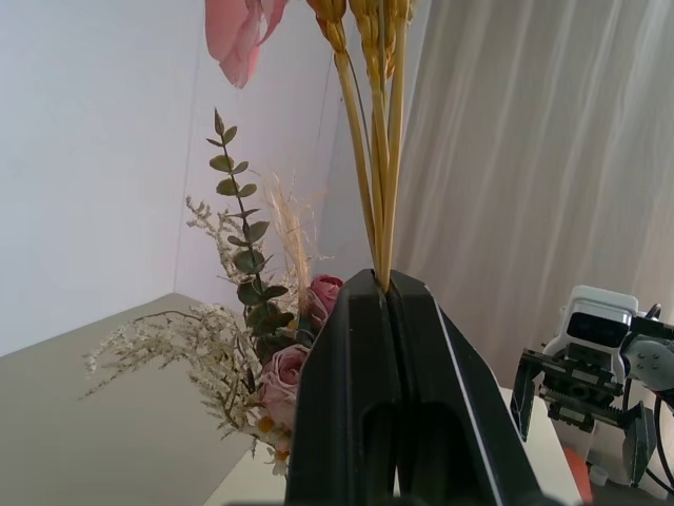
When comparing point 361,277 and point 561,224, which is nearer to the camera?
point 361,277

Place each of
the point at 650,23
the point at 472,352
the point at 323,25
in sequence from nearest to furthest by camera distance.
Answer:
the point at 472,352
the point at 323,25
the point at 650,23

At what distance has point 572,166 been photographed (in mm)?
1431

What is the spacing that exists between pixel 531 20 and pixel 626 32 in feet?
0.954

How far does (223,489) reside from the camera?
1.429 feet

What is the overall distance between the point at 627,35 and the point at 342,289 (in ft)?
5.564

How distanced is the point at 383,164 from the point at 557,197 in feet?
5.226

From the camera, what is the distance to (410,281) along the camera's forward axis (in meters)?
0.082

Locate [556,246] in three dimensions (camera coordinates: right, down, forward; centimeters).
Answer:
(78.8, -3.0, 147.9)

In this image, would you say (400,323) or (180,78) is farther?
(180,78)

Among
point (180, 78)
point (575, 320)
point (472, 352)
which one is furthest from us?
point (180, 78)

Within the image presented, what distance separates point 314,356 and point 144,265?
84.0cm

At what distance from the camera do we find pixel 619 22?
4.313ft

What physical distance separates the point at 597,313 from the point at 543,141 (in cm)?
132.8

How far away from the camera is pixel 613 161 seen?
137.8 centimetres

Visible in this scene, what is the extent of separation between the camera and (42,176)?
588 mm

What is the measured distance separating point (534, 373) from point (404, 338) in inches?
13.62

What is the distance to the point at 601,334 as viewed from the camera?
1.080 feet

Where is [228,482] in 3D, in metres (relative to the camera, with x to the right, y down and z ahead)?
(-0.117, 0.247, 0.446)

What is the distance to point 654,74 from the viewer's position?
1.298 meters

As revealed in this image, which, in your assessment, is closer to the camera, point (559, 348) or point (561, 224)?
point (559, 348)

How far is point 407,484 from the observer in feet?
0.220

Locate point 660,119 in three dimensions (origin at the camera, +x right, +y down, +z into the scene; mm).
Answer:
(1038, -432, 1313)
